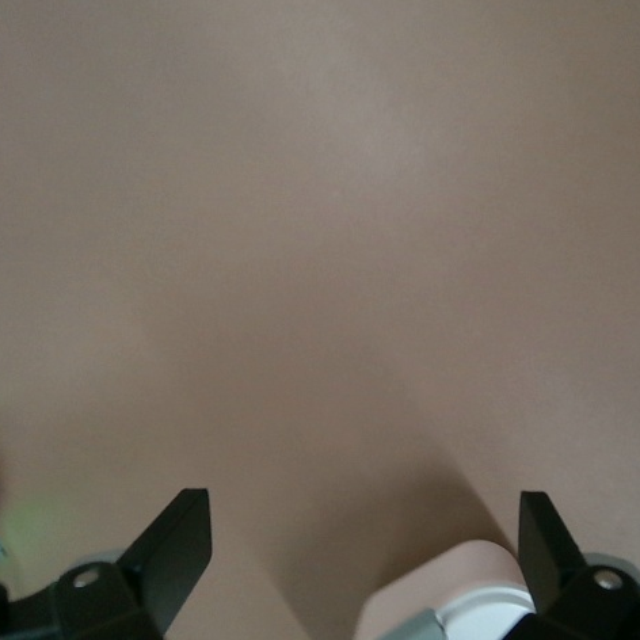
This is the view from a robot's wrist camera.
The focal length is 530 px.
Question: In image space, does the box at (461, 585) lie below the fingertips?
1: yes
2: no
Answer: 1

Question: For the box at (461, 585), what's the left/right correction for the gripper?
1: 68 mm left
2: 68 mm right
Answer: 2

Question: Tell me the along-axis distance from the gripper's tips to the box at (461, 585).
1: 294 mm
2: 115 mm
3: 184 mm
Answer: 1

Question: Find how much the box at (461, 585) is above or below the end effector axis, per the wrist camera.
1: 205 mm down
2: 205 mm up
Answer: 1

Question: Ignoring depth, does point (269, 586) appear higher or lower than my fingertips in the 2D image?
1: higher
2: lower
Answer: 2

